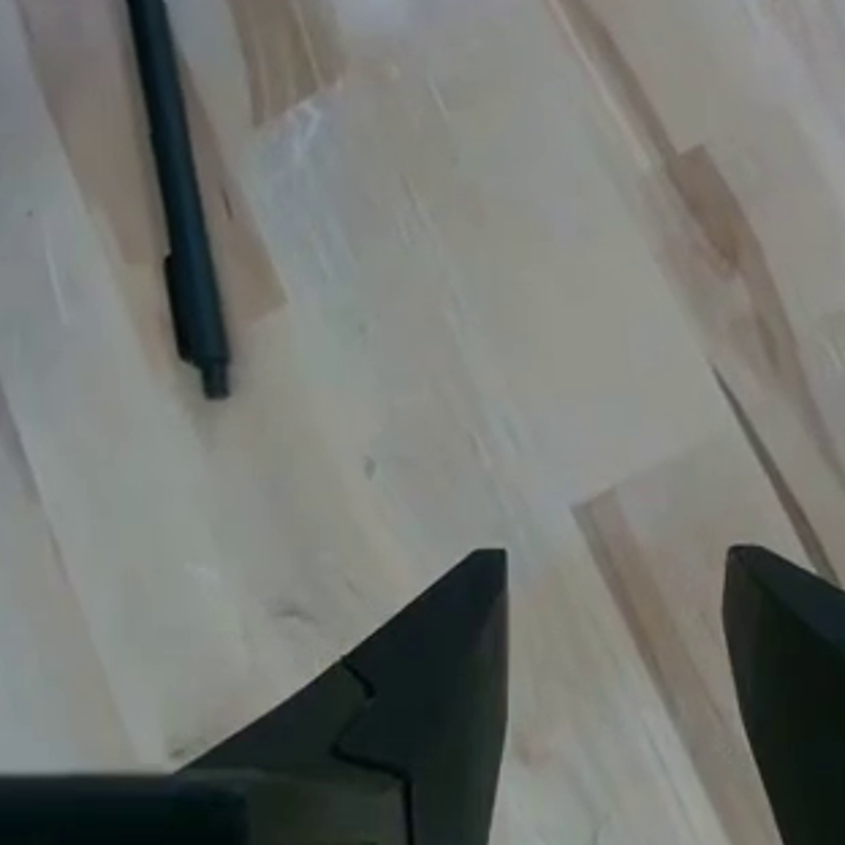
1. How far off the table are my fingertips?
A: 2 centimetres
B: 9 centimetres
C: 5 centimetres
B
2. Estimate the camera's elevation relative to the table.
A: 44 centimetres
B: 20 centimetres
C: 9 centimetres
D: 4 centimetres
B
